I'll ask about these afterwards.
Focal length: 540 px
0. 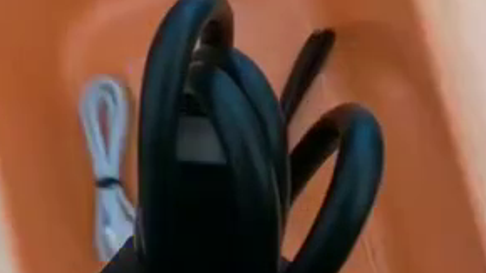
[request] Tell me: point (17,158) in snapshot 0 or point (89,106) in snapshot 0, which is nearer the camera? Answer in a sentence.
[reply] It looks like point (17,158) in snapshot 0 is nearer.
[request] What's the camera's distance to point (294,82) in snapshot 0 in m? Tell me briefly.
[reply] 0.290m from the camera.
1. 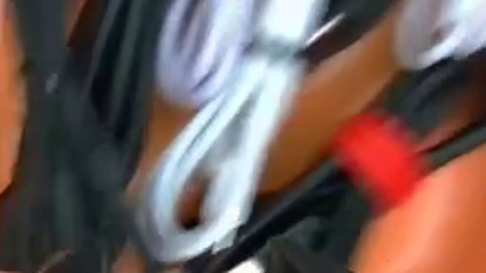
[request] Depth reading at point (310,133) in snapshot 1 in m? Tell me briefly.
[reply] Roughly 0.156m.
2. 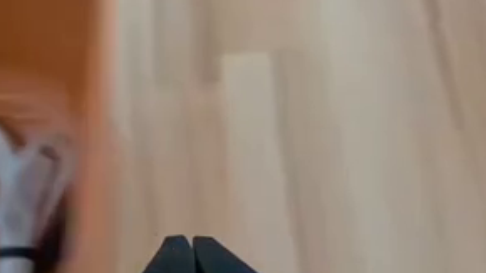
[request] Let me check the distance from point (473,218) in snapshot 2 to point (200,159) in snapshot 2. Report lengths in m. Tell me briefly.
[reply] Estimated: 0.108m.
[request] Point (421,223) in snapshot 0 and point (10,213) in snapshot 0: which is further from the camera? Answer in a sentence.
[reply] Point (421,223) in snapshot 0 is the farther one.
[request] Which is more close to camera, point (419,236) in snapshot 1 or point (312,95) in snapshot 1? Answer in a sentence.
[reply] Point (312,95) in snapshot 1 is the nearer one.
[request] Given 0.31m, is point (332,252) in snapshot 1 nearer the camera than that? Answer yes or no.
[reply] yes
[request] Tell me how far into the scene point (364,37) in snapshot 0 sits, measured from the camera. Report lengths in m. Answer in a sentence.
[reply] The camera is 0.276m from point (364,37) in snapshot 0.
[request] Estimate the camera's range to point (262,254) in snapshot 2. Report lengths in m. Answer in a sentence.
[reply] It's 0.215m away.
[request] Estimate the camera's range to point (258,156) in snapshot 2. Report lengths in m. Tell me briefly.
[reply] Depth: 0.227m.
